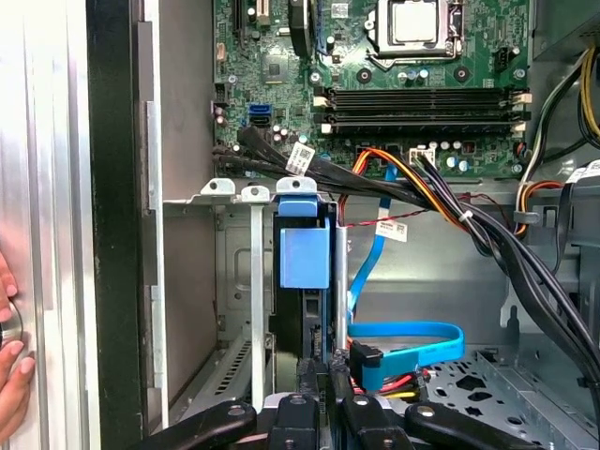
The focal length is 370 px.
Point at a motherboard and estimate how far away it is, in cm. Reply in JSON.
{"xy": [409, 79], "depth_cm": 28.3}
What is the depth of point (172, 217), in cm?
22.6
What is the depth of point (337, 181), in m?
0.235
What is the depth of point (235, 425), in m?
0.097
